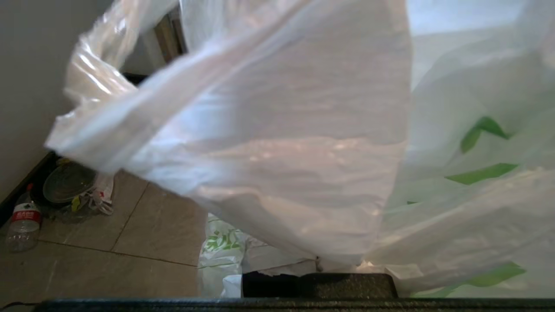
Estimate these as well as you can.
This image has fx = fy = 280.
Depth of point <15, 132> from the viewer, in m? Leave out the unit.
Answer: 0.840
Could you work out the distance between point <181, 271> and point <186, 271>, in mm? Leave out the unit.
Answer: 15
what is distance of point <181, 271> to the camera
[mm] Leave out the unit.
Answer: 726
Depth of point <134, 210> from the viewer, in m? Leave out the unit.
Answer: 0.849
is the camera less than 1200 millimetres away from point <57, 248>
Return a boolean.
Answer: true
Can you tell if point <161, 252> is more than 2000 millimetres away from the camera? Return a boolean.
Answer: false
